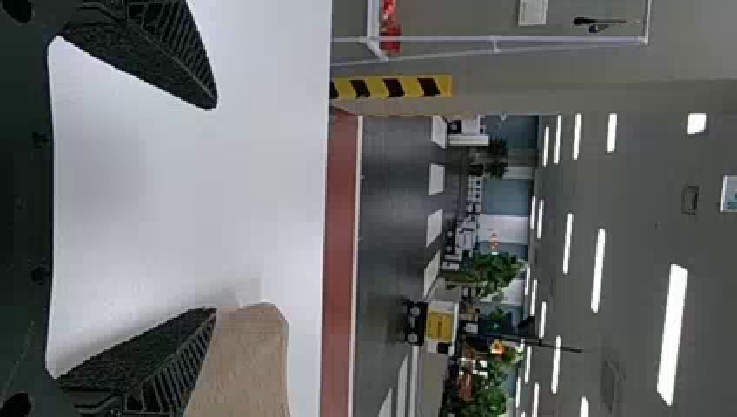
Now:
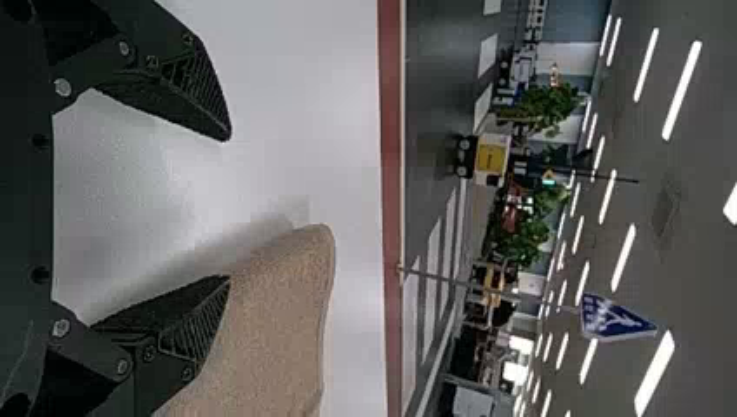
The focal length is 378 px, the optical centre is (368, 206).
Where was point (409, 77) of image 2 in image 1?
[361, 253]
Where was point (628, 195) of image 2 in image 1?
[574, 366]
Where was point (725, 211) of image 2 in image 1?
[659, 390]
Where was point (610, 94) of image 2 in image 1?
[544, 264]
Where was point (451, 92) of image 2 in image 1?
[401, 262]
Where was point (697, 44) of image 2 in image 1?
[602, 232]
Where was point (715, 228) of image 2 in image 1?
[653, 408]
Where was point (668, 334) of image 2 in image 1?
out of view
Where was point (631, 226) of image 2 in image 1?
[583, 400]
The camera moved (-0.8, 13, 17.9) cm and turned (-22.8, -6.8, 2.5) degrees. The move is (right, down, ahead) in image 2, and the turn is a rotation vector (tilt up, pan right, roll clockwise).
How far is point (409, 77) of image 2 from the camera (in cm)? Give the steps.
Same point in image 1: (361, 253)
Lens distortion: small
Without the rotation = (361, 253) rotated by (22.8, 6.8, -2.5) degrees = (406, 99)
Shift in y = 99 - 77 = 22 px
Pixels from centre = 99 - 206 = -107 px
Depth = (focal length * move down - pixels from centre * move ahead) / shift = (378 * 13 - (-107) * 17.9) / 22 = (4914 - (-1915.3)) / 22 = 6829.3 / 22 = 310.4 cm
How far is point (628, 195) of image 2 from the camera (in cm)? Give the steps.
Same point in image 1: (574, 366)
Lens distortion: small
Without the rotation = (574, 366) rotated by (22.8, 6.8, -2.5) degrees = (621, 202)
Shift in x = 621 - 628 = -7 px, too small to triangulate
Estimated depth: about 643.8 cm
